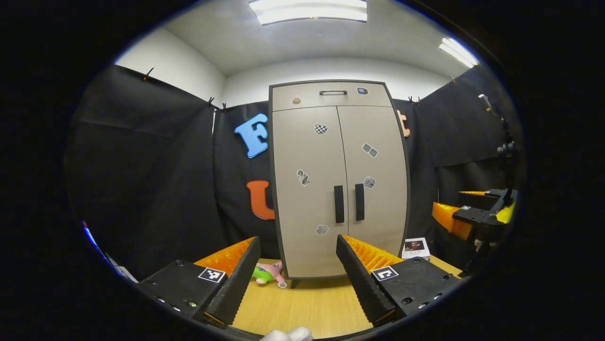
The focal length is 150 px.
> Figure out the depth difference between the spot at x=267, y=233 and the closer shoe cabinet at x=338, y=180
461 millimeters
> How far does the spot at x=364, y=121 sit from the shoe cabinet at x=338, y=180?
276 millimeters
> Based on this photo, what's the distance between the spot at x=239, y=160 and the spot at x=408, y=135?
1240 millimeters
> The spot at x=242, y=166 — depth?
1000 millimeters
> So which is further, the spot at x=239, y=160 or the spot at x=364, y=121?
The spot at x=239, y=160
